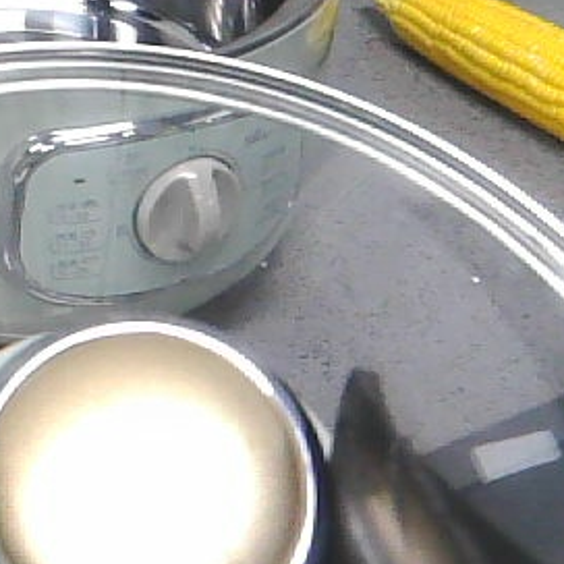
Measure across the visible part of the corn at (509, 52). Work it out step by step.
Actual size ≈ 4.7 cm
Edges: (488, 94), (530, 13)
Size in the image = √((530 − 488)² + (94 − 13)²) = 91 px
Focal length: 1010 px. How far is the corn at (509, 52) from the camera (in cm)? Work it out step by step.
Depth = focal length × actual size ÷ size in the image = 1010 × 4.7 ÷ 91 = 52.2 cm
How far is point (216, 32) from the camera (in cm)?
47.5
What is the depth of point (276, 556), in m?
0.102
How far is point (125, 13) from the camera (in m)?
0.509
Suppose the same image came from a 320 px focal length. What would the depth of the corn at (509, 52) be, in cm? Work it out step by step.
Depth = focal length × actual size ÷ size in the image = 320 × 4.7 ÷ 91 = 16.5 cm
